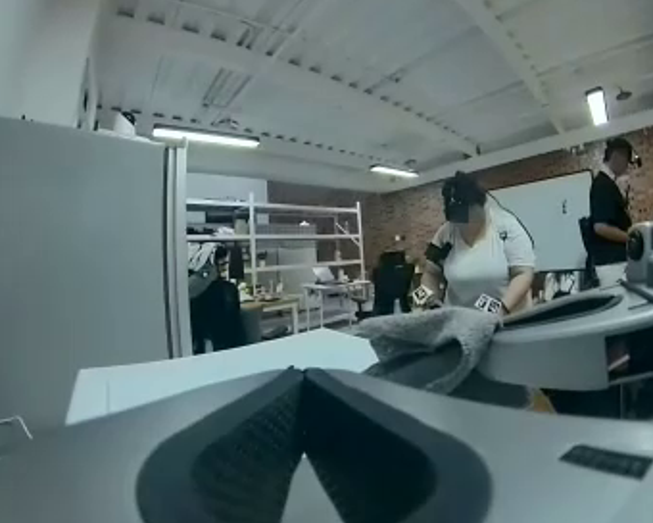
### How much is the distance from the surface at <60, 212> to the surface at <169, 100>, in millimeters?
3044

